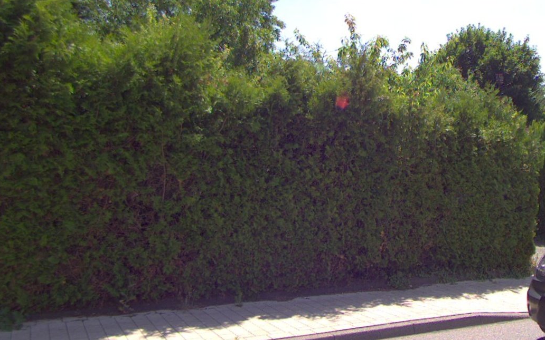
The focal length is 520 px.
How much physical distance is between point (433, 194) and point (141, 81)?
4598 millimetres

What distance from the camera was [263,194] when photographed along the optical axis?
6.74m

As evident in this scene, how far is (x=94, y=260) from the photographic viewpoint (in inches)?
232

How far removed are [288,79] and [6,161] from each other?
343cm

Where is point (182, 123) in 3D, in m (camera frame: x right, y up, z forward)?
(-1.09, 0.55, 6.53)

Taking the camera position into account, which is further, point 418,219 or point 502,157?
point 502,157

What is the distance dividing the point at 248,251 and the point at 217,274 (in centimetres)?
52

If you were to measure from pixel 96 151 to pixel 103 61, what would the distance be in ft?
3.02

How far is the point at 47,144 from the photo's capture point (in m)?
5.75

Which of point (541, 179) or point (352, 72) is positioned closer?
point (352, 72)

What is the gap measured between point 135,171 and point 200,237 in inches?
41.4

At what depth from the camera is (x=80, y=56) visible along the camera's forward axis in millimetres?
5919

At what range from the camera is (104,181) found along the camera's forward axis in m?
6.11

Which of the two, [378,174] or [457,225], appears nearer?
[378,174]

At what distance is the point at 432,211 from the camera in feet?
26.1

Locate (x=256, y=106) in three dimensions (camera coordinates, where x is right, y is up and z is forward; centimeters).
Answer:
(-19, 77, 667)

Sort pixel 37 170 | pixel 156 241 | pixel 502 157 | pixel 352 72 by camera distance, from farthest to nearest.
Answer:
1. pixel 502 157
2. pixel 352 72
3. pixel 156 241
4. pixel 37 170

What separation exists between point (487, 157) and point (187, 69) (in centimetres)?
514

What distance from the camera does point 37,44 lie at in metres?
5.57

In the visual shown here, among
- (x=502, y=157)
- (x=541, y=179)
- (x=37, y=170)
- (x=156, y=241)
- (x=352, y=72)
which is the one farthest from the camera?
(x=541, y=179)

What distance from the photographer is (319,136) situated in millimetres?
7095

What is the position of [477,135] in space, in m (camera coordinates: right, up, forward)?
(3.39, 0.55, 8.34)

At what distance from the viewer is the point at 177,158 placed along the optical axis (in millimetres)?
6209
